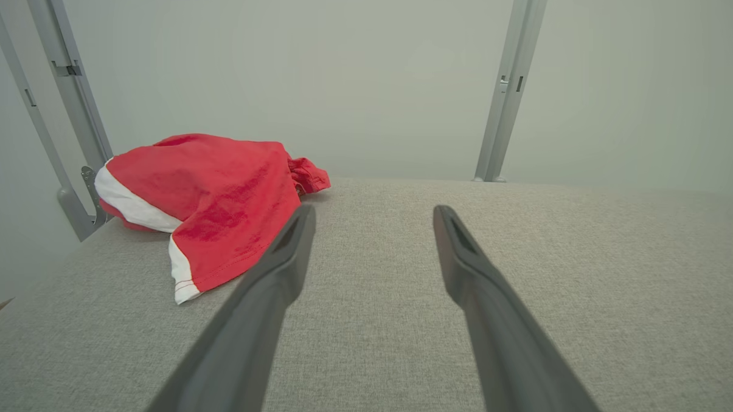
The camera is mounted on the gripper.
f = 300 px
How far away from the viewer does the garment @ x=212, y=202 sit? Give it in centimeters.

29.0 centimeters

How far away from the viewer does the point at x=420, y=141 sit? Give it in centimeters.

75.2 centimeters

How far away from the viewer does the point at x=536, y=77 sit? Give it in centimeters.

68.4 centimeters

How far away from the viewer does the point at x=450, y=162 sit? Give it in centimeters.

78.3 centimeters

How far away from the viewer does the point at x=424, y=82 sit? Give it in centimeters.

67.9 centimeters

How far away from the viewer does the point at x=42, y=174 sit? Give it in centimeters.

58.6 centimeters

